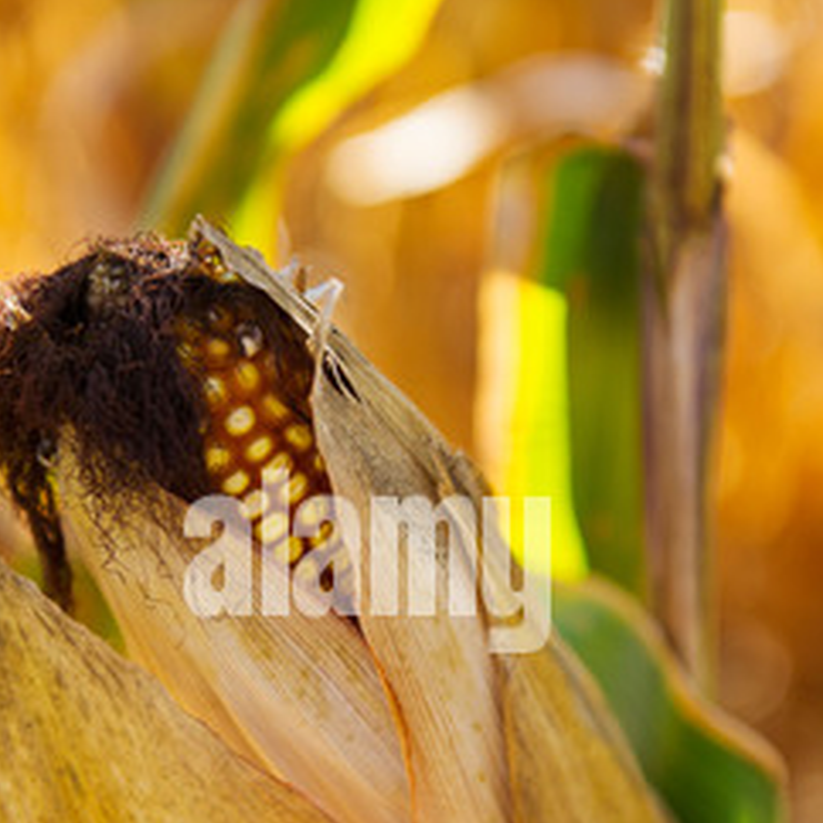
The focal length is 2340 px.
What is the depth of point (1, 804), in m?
0.378
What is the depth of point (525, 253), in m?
0.452
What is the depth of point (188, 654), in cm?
37.7
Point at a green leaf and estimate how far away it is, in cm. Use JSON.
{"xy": [603, 351], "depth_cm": 45.5}
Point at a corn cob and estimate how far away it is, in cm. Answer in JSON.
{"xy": [266, 443], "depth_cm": 36.3}
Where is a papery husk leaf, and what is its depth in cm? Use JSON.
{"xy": [528, 804], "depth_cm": 38.7}
